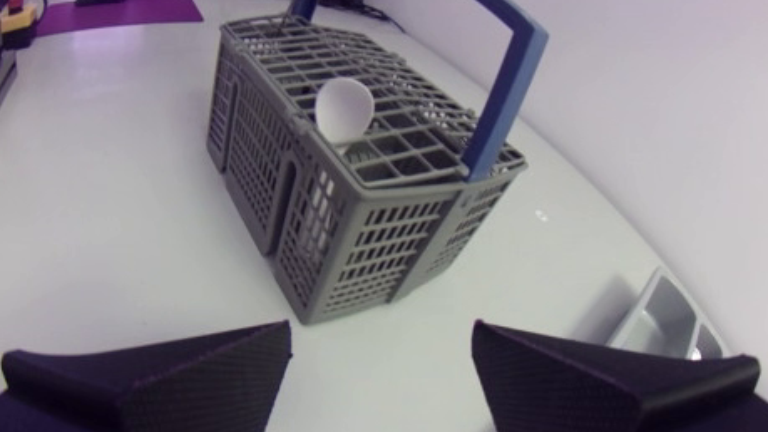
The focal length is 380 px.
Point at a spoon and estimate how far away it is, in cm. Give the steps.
Location: (343, 109)
Edge pixels: (344, 77), (344, 143)
Size in pixels = 143 - 77 = 66 px
Physical size ≈ 3.1 cm
Depth = focal length × physical size / size in pixels = 380 × 3.1 / 66 = 17.8 cm
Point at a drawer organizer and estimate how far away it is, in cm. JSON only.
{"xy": [655, 308], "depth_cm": 38.4}
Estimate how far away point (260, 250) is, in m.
0.260
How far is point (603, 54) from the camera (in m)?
0.574
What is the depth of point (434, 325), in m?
0.275
